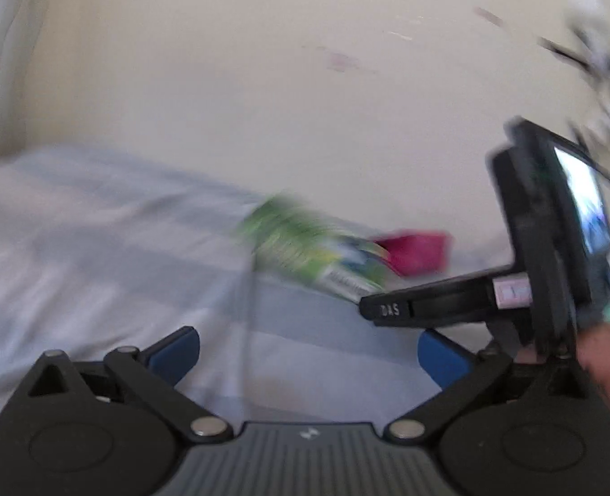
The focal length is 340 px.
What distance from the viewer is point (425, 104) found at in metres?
0.431

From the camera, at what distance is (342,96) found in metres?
0.428

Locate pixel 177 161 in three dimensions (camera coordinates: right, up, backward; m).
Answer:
(-0.191, 0.130, -0.464)

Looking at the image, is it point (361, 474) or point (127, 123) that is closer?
point (361, 474)

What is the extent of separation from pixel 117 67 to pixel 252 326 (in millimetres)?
443

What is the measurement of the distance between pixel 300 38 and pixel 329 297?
0.346 metres

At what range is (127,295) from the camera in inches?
8.05

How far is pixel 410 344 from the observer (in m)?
0.256

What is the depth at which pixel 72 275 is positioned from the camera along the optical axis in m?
0.198

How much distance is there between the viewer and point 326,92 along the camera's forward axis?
0.427 meters

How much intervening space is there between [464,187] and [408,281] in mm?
231

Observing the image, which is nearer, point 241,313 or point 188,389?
point 188,389

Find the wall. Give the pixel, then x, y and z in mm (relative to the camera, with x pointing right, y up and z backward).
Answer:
[271,75], at (-47, 237, -414)

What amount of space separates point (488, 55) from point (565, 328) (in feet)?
1.586

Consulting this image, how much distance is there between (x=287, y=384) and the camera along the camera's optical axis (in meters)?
0.185

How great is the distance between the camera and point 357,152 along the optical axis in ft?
1.523

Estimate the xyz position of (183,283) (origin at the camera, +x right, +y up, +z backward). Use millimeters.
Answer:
(-92, -26, -239)

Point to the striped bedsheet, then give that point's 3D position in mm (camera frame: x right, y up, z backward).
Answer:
[91,250], at (-175, -1, -233)

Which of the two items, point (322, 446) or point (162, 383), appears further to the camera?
point (162, 383)
